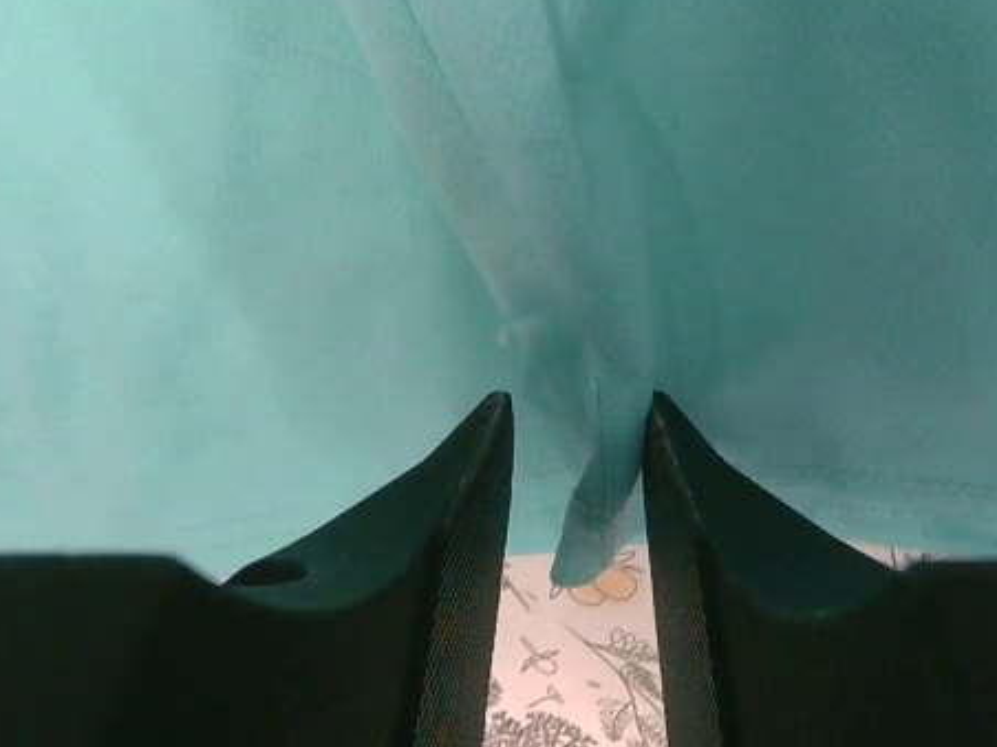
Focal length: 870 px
**If the hand keeps moving straight where it points, how far until the fingertips are level with the teal cloth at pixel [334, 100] (centimetres)? Round it.**
Around 3 centimeters

**Where does the teal cloth sit laterally compared with the fingertips (centimetres)? Round it.**
4 centimeters to the left

